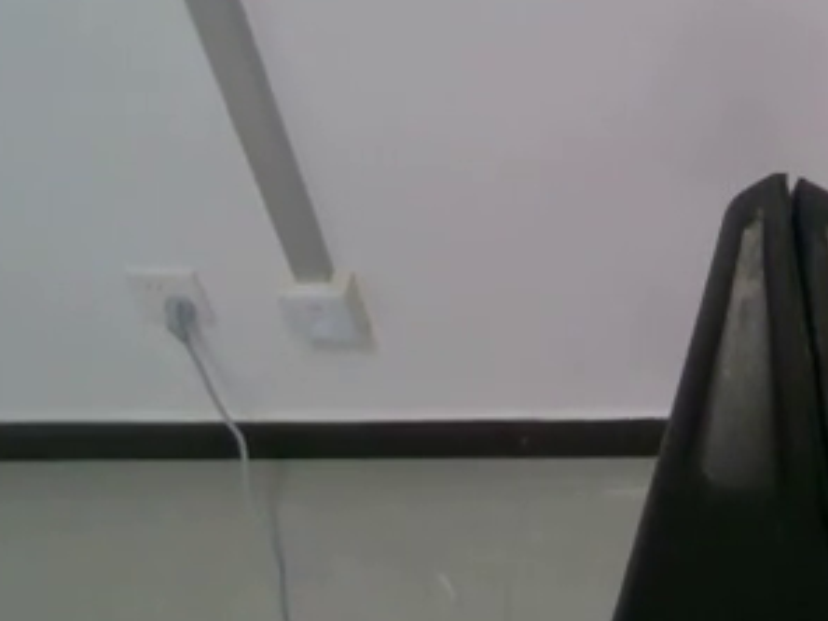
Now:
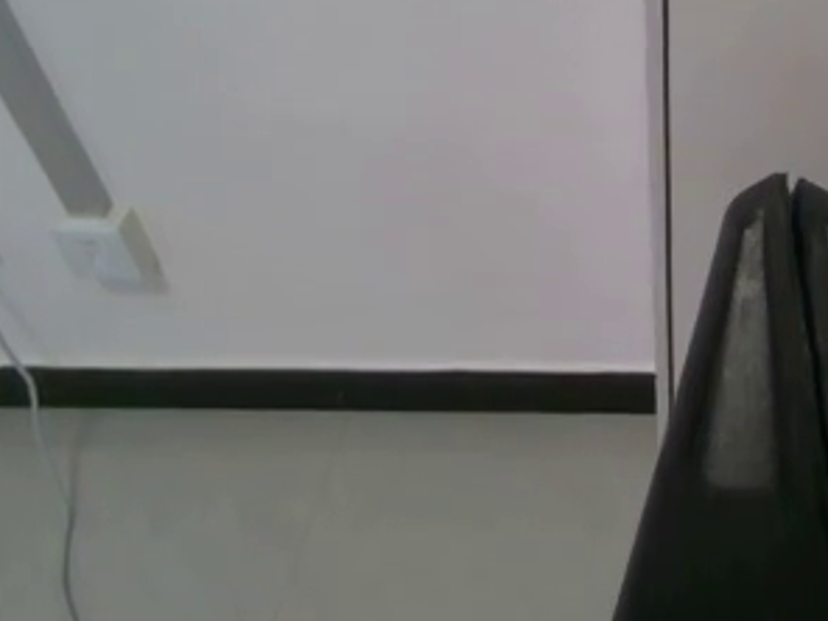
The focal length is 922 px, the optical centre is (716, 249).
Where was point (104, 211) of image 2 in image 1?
[327, 277]
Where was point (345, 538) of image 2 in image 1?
[554, 587]
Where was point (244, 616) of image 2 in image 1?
out of view
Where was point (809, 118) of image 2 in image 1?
out of view
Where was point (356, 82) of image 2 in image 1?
[600, 153]
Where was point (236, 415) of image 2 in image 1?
[426, 464]
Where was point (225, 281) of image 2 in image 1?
[436, 339]
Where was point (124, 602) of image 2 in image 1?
out of view
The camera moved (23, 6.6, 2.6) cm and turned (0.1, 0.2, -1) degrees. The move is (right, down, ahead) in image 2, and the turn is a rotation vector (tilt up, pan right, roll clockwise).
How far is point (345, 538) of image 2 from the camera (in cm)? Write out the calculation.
Same point in image 1: (554, 587)
Lens distortion: small
Corrected for the turn = (554, 587) rotated by (-0.1, -0.2, 1) degrees = (545, 586)
Disparity in x = 545 − 345 = 200 px
Pixels from centre = 545 − 716 = -171 px
Depth = (focal length × move right − pixels from centre × move ahead) ÷ disparity = (922 × 23 − (-171) × 2.6) ÷ 200 = (21206 − (-444.6)) ÷ 200 = 21650.6 ÷ 200 = 108.3 cm
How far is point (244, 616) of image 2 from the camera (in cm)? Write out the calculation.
Same point in image 1: out of view, so can't triangulate
Depth by eye ≈ 100.8 cm
